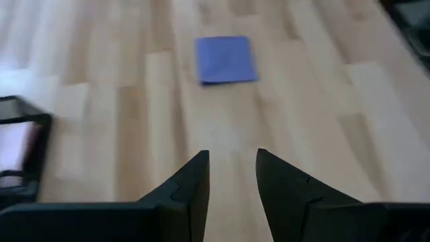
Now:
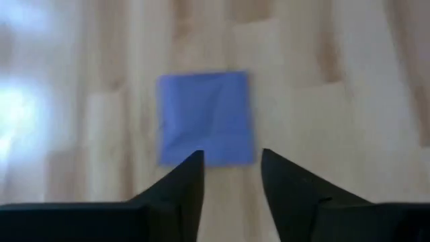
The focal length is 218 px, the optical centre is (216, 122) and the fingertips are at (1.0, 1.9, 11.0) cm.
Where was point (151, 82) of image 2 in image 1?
[189, 45]
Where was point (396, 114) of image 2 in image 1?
[329, 53]
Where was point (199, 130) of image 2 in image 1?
[221, 65]
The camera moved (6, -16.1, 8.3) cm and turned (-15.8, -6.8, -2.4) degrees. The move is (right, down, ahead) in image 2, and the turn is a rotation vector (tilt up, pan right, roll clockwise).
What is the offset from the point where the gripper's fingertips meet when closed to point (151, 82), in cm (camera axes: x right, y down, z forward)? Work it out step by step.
Same point in image 1: (189, 45)
Lens distortion: small
With the camera's turn undone = (189, 45) rotated by (15.8, 6.8, 2.4) degrees = (218, -32)
Shift in y = -32 - 82 = -114 px
Pixels from centre = -32 - 122 = -154 px
Depth = (focal length * move down - pixels from centre * move ahead) / shift = (218 * (-16.1) - (-154) * 8.3) / (-114) = (-3509.8 - (-1278.2)) / (-114) = -2231.6 / (-114) = 19.6 cm
Right of the camera = (x - centre x) * depth / focal length = (151 - 216) * 19.6 / 218 = -5.8 cm
Down from the camera = (y - centre y) * depth / focal length = (82 - 122) * 19.6 / 218 = -3.6 cm
From the fingertips = (right, down, depth) - fingertips = (-5.8, -3.6, 19.6) - (1.0, 1.9, 11.0) = (-6.8, -5.5, 8.6) cm
If I closed now, would that point be between the fingertips? no
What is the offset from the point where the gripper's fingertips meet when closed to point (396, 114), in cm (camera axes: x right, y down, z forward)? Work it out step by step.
Same point in image 1: (329, 53)
Lens distortion: small
With the camera's turn undone = (329, 53) rotated by (15.8, 6.8, 2.4) degrees = (389, -24)
Shift in y = -24 - 114 = -138 px
Pixels from centre = -24 - 122 = -146 px
Depth = (focal length * move down - pixels from centre * move ahead) / shift = (218 * (-16.1) - (-146) * 8.3) / (-138) = (-3509.8 - (-1211.8)) / (-138) = -2298 / (-138) = 16.7 cm
Right of the camera = (x - centre x) * depth / focal length = (396 - 216) * 16.7 / 218 = 13.8 cm
Down from the camera = (y - centre y) * depth / focal length = (114 - 122) * 16.7 / 218 = -0.6 cm
From the fingertips = (right, down, depth) - fingertips = (13.8, -0.6, 16.7) - (1.0, 1.9, 11.0) = (12.8, -2.5, 5.7) cm
If I closed now, would that point be between the fingertips? no
